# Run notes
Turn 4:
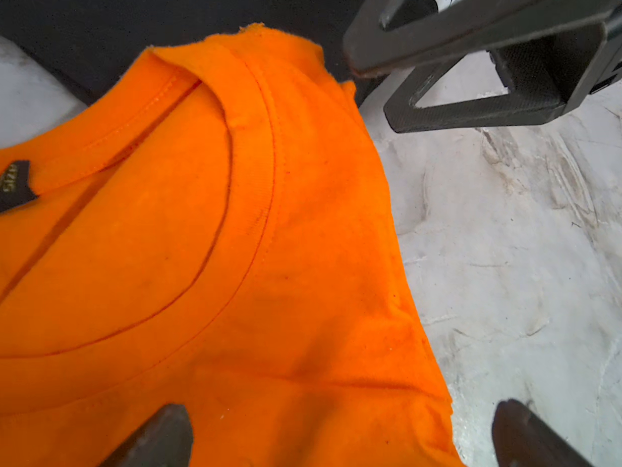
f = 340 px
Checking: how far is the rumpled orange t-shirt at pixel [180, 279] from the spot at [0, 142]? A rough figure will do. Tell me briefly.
It's about 10 cm.
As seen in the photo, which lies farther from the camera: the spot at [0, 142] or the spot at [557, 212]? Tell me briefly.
The spot at [557, 212] sits farther back.
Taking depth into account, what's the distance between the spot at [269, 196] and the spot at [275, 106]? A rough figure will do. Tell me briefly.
Around 3 cm.
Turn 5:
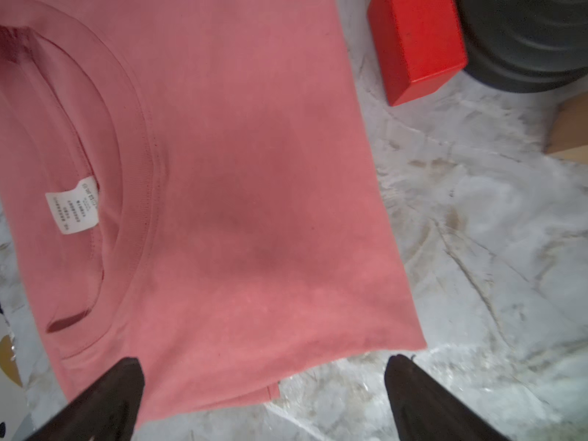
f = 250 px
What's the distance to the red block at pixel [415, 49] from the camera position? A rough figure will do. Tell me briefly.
Maybe 14 cm.
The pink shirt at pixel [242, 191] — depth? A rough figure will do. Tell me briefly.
Close to 14 cm.
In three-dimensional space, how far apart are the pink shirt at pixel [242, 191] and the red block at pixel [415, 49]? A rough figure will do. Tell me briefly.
Looks like 11 cm.
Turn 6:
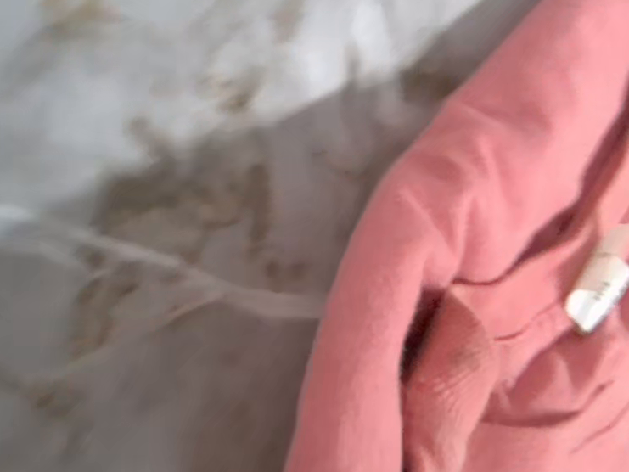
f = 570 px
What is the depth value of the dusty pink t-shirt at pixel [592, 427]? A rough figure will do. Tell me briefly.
Roughly 17 cm.
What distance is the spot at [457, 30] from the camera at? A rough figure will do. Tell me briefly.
I'd say 15 cm.
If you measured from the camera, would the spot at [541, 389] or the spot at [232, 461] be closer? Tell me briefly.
The spot at [232, 461], it seems.
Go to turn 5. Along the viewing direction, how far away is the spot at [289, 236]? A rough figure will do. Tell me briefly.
Close to 15 cm.
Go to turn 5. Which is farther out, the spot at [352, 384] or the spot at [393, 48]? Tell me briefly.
The spot at [352, 384].
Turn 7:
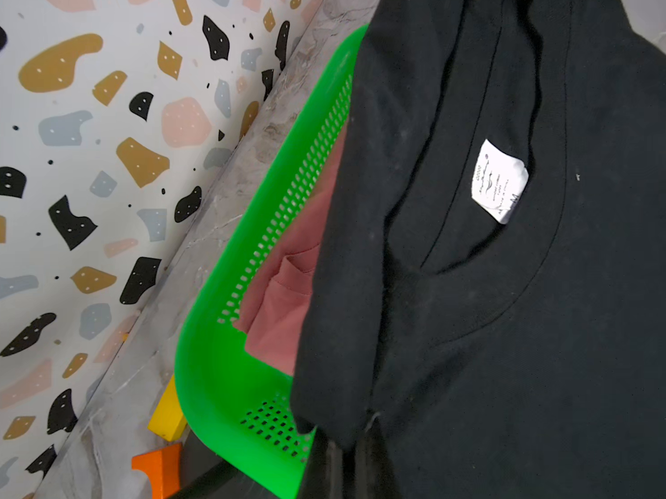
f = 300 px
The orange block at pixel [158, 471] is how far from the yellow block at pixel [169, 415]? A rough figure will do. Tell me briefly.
They're about 4 cm apart.
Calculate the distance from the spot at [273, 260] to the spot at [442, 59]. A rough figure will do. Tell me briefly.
Roughly 18 cm.
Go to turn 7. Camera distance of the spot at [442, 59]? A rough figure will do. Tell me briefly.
Somewhere near 13 cm.
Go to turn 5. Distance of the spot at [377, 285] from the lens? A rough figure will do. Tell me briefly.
Around 15 cm.
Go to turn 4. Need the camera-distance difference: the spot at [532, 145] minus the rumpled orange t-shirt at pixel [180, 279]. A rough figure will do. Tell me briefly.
The spot at [532, 145] is farther by 10 cm.
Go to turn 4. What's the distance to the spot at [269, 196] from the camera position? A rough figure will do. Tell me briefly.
Close to 14 cm.
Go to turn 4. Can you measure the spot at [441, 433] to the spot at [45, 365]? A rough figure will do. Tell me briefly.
It's about 14 cm.
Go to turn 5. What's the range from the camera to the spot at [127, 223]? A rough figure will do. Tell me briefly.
14 cm from the camera.
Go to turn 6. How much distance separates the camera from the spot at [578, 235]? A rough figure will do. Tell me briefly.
16 cm, roughly.
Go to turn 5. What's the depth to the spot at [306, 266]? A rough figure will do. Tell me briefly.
It's roughly 15 cm from the lens.
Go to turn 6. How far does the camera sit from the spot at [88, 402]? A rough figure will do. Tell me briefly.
Around 11 cm.
